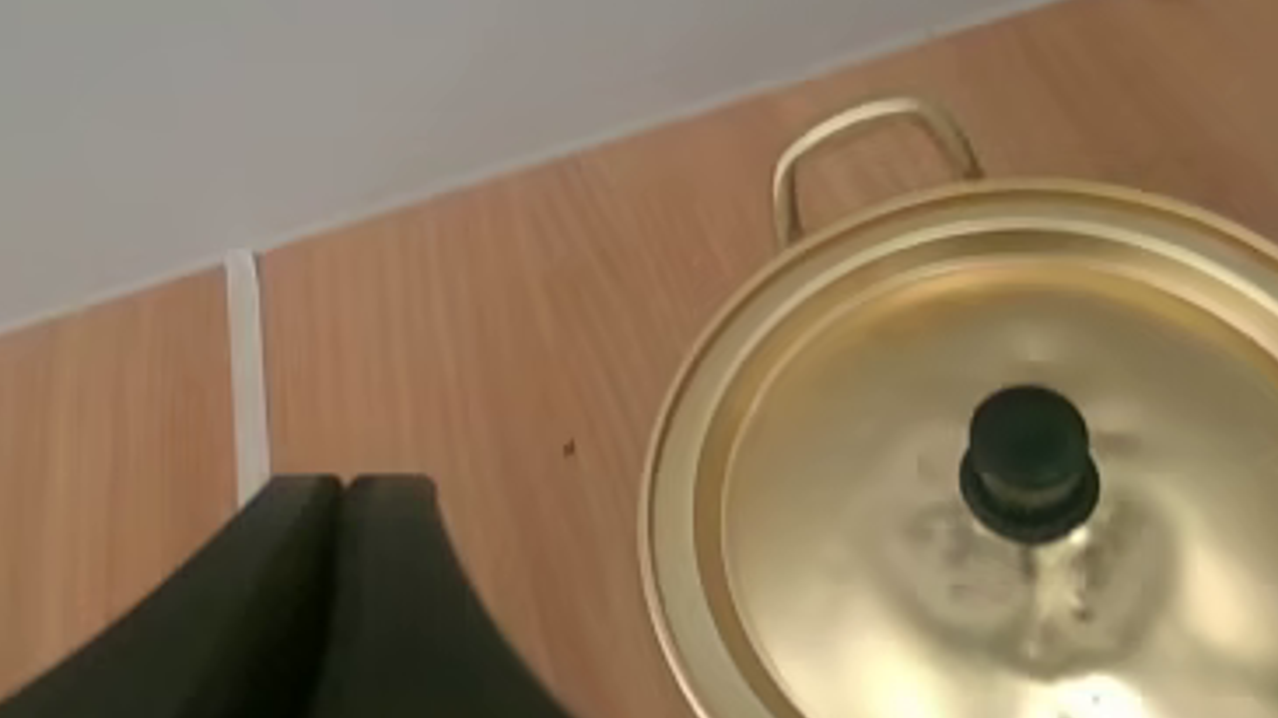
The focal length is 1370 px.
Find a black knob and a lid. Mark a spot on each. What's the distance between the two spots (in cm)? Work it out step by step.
Black knob: pixel (1024, 471), depth ≈ 27.4 cm
Lid: pixel (1073, 541), depth ≈ 28.5 cm
Difference across the image ≈ 2.3 cm
Depth difference = 28.5 - 27.4 = 1.1 cm
Total distance = √(difference across the image² + depth difference²) = √(2.3² + 1.1²) = 2.5 cm
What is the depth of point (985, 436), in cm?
27.8
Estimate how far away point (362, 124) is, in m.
0.47
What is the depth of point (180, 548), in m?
0.44
